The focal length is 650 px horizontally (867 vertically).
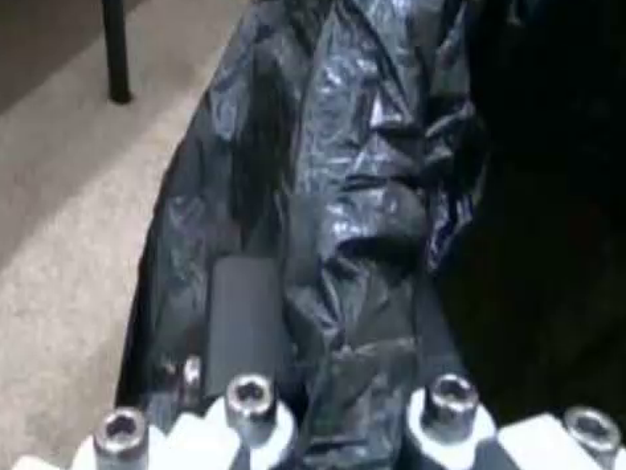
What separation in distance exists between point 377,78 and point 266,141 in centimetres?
3.1

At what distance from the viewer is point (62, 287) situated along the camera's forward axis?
58.4 centimetres

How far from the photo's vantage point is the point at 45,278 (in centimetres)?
58.7

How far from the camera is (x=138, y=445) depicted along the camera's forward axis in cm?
8.7

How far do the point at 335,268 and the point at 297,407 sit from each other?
0.02 m

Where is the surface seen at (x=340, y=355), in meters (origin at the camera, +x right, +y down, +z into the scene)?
(0.004, 0.014, 0.098)

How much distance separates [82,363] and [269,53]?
0.45 meters

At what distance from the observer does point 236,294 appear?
0.11m

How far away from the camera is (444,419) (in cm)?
9.3

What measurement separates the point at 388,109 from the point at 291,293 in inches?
1.18

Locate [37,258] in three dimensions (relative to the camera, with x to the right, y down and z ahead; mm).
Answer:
(-266, 17, 601)

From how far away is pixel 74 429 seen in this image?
1.643ft

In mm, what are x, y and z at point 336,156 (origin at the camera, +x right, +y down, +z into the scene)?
(4, -10, 109)

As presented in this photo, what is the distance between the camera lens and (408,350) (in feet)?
0.33

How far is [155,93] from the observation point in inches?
31.02

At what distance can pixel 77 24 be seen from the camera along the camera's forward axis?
0.86 metres
